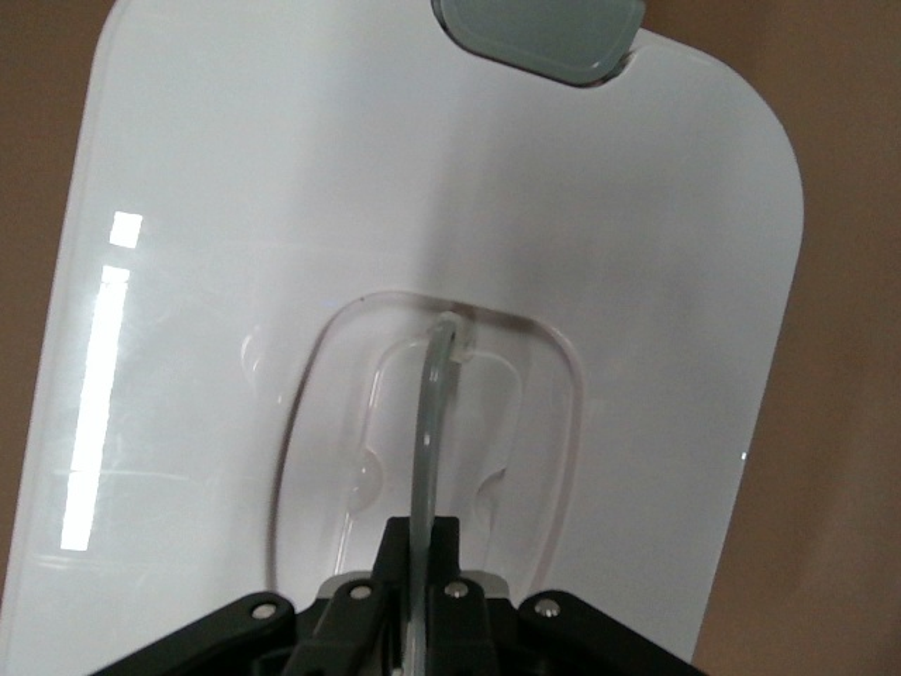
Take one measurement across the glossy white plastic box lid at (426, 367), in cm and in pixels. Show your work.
Real size ~ 23.9 cm
Opposite edges: (49, 316), (756, 412)
Apparent size = sqrt((756 - 49)**2 + (412 - 316)**2) = 713 px
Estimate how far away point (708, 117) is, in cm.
18.8
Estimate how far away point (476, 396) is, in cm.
18.8
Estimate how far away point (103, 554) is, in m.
0.170
